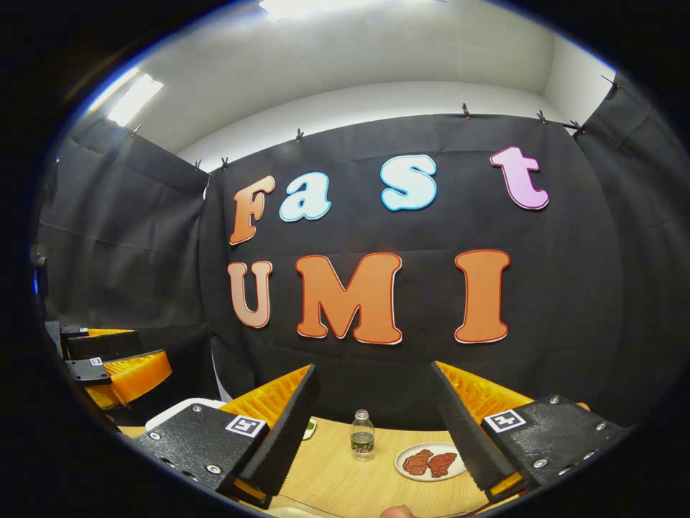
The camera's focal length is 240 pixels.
depth margin point [360, 170] over point [354, 438]: 38.5cm
camera range to point [264, 138]: 101.6cm
camera-to-point [297, 339] distance: 73.3cm
